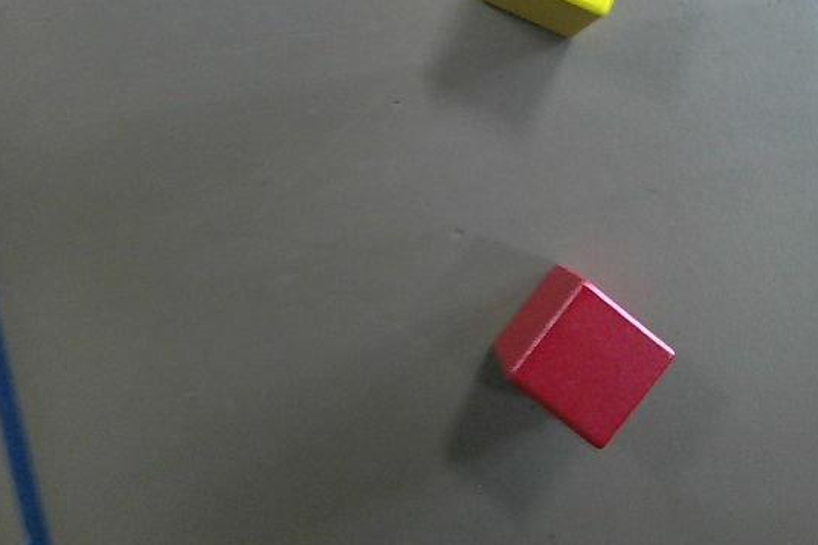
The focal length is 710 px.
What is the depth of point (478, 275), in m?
0.321
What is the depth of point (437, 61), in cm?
31.6
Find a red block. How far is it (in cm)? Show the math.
Location: (574, 350)
Edges: (522, 309), (638, 401)
Size in the image = sqrt((638 - 522)^2 + (401 - 309)^2) = 148 px
Actual size: about 6.1 cm
Distance from the camera = focal length * actual size / size in the image = 710 * 6.1 / 148 = 29.3 cm
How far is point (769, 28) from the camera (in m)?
0.330
